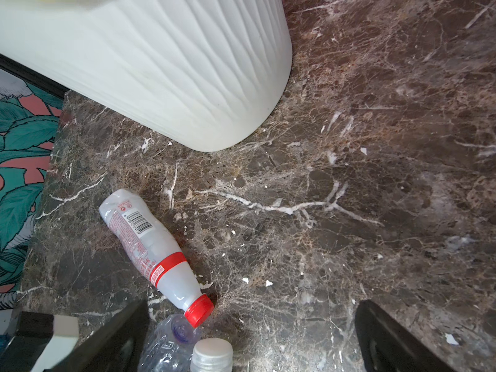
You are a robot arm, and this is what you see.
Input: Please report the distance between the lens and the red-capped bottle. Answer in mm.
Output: 249 millimetres
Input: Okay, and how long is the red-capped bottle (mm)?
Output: 202 millimetres
